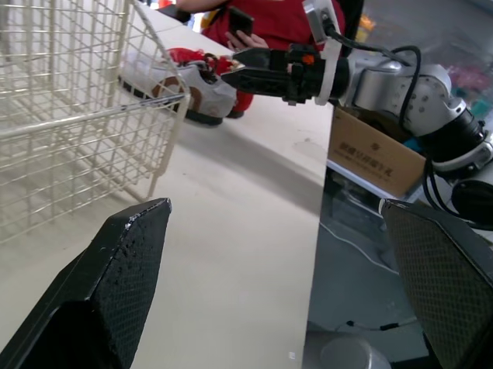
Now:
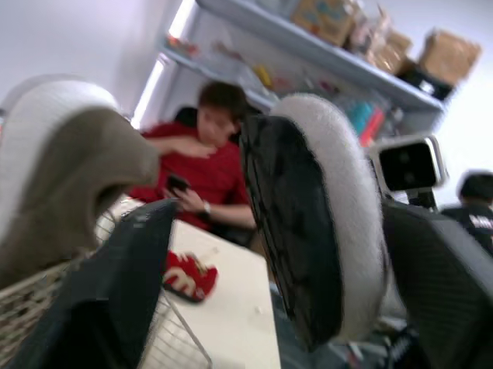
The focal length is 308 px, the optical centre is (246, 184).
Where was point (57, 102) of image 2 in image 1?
out of view
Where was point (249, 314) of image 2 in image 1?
[296, 139]
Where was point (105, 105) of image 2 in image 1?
out of view
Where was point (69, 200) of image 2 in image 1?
out of view
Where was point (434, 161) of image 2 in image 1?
out of view
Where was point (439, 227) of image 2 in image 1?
on the gripper
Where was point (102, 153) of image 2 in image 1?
out of view
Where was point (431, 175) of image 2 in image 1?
out of view
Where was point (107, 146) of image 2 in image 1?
out of view
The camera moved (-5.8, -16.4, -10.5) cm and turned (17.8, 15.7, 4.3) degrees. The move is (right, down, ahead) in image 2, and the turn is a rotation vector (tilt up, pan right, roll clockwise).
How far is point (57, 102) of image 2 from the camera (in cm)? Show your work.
Match in image 1: out of view, so can't triangulate
Depth: about 21.1 cm
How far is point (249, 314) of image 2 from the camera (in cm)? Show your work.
Match in image 1: (296, 139)
Lens distortion: small
Corrected for the turn = (296, 139) rotated by (-17.8, -15.7, -4.3) degrees = (211, 236)
Shift in y = 236 - 314 = -78 px
Pixels from centre = 236 - 184 = 52 px
Depth = (focal length * move down - pixels from centre * move ahead) / shift = (308 * (-16.4) - 52 * (-10.5)) / (-78) = (-5051.2 - (-546)) / (-78) = -4505.2 / (-78) = 57.8 cm
